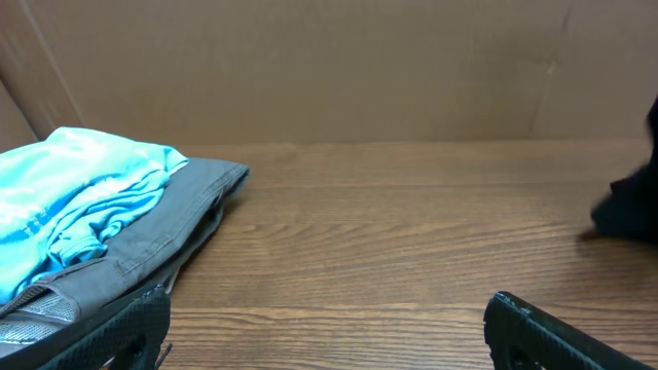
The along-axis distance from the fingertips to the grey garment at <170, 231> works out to 7 inches.
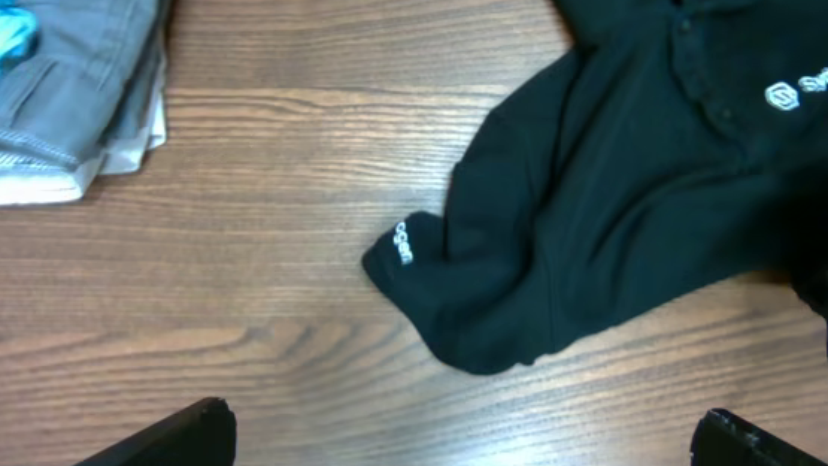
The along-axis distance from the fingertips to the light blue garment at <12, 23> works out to 8 inches.
